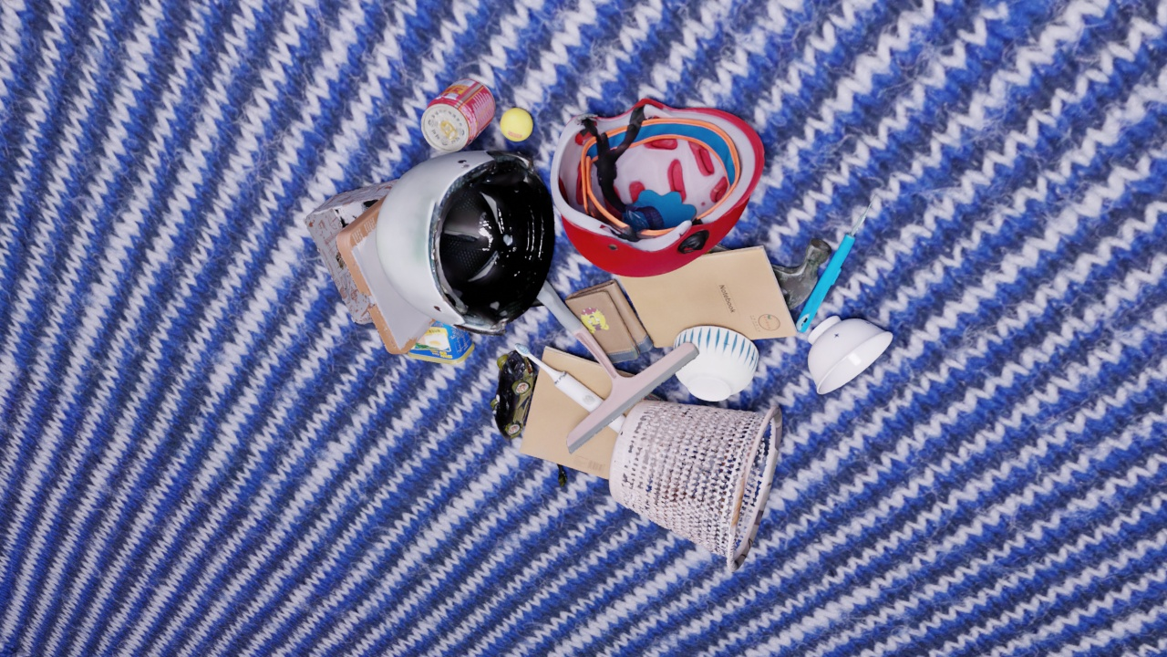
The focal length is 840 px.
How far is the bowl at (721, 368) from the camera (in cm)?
113.3
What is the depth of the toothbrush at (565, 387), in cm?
120.8
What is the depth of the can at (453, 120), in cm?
101.9
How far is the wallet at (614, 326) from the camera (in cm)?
117.1
